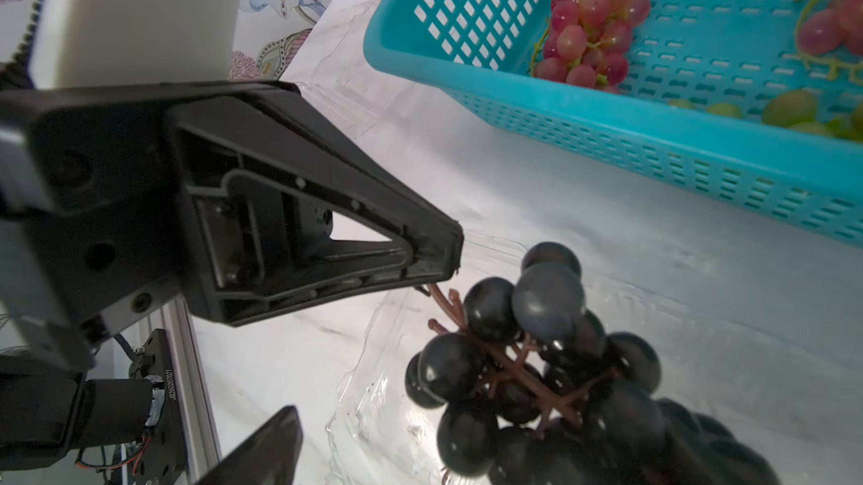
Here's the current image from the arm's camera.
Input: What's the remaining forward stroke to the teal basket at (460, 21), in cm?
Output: 23.6 cm.
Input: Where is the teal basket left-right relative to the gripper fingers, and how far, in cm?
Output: Left: 0.6 cm.
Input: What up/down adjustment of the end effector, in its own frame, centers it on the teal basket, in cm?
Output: Up: 11.6 cm.
